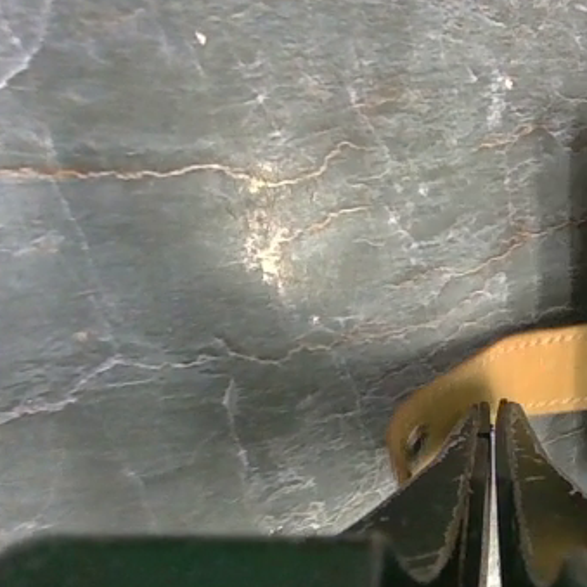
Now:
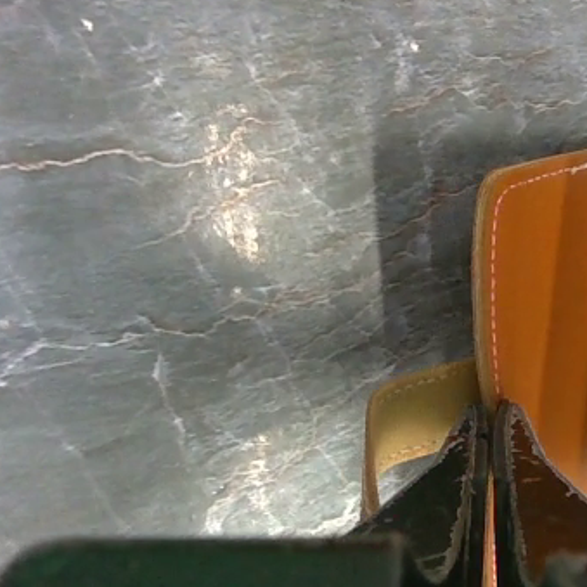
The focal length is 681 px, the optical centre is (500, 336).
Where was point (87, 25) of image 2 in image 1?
[200, 38]
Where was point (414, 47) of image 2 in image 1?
[508, 84]
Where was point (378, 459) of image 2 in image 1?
hidden
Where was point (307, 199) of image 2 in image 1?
[392, 229]
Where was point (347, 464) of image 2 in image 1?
hidden
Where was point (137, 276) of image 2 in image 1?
[219, 296]
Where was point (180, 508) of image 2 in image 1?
hidden
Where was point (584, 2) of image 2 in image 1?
out of view
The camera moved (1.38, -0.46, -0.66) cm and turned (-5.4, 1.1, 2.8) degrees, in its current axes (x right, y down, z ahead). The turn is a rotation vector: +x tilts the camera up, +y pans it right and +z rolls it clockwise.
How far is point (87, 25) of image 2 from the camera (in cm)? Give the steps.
Match in image 1: (200, 38)
Lens distortion: too large to triangulate
Depth by eye: about 10.5 cm
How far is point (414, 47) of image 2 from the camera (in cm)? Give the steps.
Match in image 1: (508, 84)
Lens distortion: small
Corrected for the turn = (508, 84) rotated by (5.4, -1.1, -2.8) degrees = (481, 8)
Parallax in x = 481 - 414 = 67 px
Pixels from centre = 481 - 500 = -19 px
Depth = (focal length * move right - pixels from centre * move ahead) / parallax = (681 * 1.38 - (-19) * (-0.66)) / 67 = (939.78 - 12.54) / 67 = 927.24 / 67 = 13.8 cm
